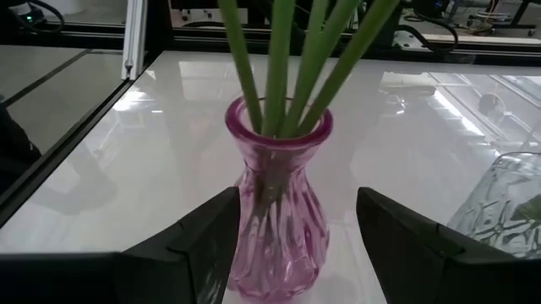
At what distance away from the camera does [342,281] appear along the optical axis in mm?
169

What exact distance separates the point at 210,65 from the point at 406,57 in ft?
1.051

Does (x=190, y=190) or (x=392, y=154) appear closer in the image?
(x=190, y=190)

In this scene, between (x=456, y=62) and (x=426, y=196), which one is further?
(x=456, y=62)

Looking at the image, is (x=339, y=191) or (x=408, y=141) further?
(x=408, y=141)

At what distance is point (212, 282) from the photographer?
0.072 meters

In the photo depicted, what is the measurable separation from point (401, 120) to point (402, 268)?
277 millimetres

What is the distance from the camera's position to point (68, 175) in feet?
0.748

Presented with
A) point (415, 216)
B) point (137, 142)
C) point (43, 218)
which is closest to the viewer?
point (415, 216)

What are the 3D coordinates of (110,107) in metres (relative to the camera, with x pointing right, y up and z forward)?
(-0.187, 0.052, 0.310)

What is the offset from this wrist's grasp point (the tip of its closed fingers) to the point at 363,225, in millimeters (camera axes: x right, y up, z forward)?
(22, -7, -12)

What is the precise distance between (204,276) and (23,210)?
21.4cm

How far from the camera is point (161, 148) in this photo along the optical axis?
260 mm

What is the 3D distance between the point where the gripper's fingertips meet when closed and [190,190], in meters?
0.137

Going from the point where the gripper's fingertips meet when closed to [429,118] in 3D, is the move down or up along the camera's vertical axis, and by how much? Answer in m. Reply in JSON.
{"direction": "up", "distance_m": 0.059}

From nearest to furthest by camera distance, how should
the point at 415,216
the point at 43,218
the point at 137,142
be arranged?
the point at 415,216 < the point at 43,218 < the point at 137,142

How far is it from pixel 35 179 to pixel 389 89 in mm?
403

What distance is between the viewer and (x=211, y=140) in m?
0.271

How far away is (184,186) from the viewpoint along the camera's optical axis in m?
0.224

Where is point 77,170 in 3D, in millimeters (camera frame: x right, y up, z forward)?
(-169, -15, 233)

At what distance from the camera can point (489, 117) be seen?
0.328m

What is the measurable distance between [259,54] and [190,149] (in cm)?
24.7

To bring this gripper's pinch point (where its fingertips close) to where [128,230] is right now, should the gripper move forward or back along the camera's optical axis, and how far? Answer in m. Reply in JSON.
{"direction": "forward", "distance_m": 0.081}

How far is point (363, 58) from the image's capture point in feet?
1.493

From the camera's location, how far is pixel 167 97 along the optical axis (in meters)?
0.332

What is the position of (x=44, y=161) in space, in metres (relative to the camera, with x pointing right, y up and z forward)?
(-0.202, -0.007, 0.237)

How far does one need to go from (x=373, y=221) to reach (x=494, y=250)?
3.4 cm
